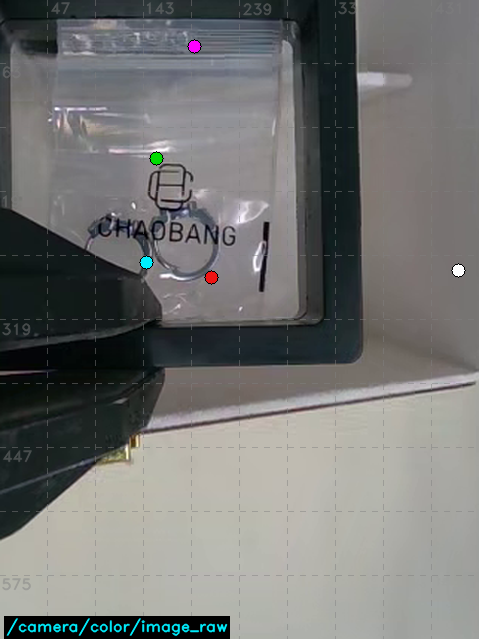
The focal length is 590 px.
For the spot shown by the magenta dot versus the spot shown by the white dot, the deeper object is the spot shown by the white dot.
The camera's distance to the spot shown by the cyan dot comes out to 10.5 cm.
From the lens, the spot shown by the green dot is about 10.5 cm away.
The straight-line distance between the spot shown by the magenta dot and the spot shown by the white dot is 8.7 cm.
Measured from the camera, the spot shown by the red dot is 10.6 cm away.
